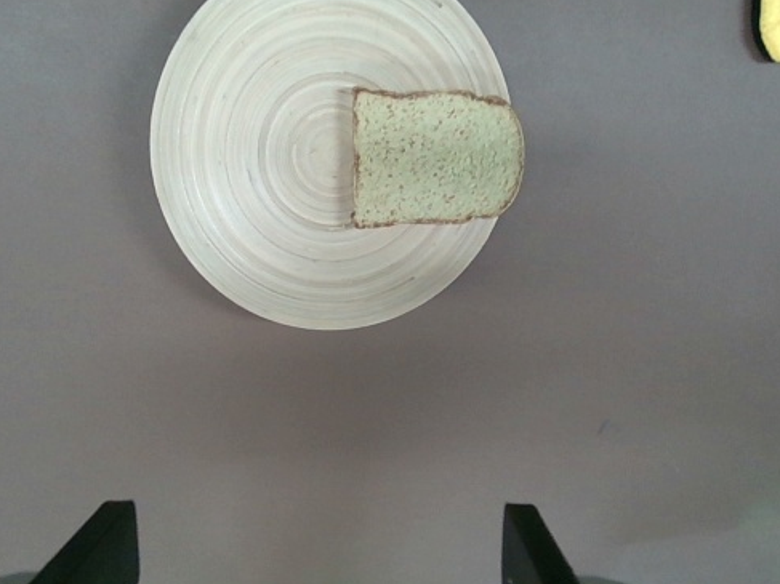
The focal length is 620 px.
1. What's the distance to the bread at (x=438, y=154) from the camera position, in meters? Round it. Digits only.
0.52
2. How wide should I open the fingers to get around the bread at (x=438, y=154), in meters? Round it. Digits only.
0.14
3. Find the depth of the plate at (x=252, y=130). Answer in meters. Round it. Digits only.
0.51
